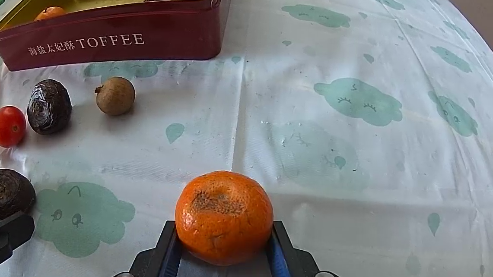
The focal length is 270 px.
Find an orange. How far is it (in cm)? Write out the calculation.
Location: (223, 214)
Endpoints: (175, 218), (272, 218)
Apparent size = 272 - 175 = 97 px
True size ≈ 3.9 cm
Distance = focal length * true size / apparent size = 270 * 3.9 / 97 = 10.9 cm
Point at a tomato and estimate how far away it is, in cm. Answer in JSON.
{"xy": [7, 126], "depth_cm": 14.0}
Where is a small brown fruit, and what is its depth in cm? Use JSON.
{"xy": [115, 99], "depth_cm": 15.2}
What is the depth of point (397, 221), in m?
0.128
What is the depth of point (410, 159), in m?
0.148
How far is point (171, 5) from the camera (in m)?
0.154
